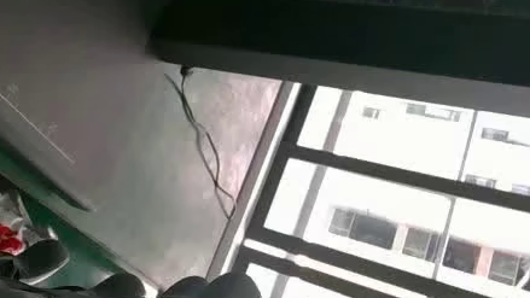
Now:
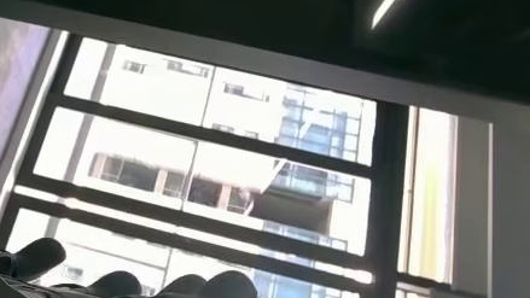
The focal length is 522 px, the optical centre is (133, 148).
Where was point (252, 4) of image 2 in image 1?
out of view
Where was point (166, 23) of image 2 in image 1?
[526, 78]
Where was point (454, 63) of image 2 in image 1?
out of view
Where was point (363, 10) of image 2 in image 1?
out of view
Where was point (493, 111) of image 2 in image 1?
out of view
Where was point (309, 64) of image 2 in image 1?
out of view
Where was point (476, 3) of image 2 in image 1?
out of view
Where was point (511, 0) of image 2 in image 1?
out of view
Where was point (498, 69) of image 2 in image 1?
out of view
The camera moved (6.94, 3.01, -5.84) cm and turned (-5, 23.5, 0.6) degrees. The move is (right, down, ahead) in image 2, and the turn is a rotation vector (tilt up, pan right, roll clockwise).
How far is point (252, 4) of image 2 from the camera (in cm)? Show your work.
Same point in image 1: out of view, so can't triangulate
Depth by eye ~ 45.2 cm
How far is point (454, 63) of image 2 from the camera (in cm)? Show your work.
Same point in image 1: out of view, so can't triangulate
Depth by eye ~ 42.6 cm
